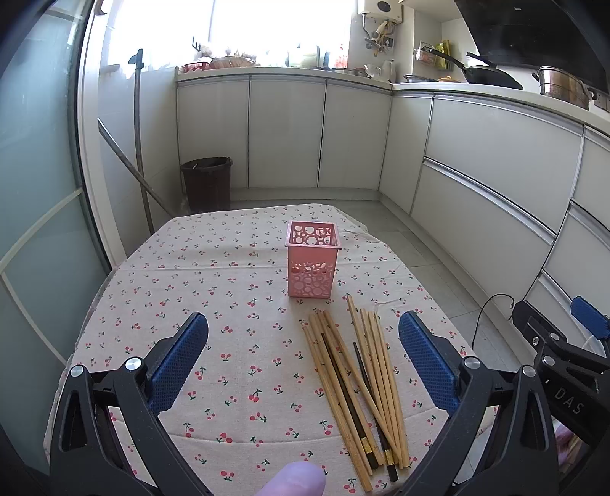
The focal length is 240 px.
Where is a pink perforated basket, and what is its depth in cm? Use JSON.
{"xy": [314, 274], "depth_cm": 34.8}
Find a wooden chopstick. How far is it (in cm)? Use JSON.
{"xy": [325, 379], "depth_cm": 25.2}
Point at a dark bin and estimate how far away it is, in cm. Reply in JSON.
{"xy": [206, 176], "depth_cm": 93.6}
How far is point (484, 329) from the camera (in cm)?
61.3
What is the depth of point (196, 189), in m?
0.968
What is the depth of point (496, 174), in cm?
55.9
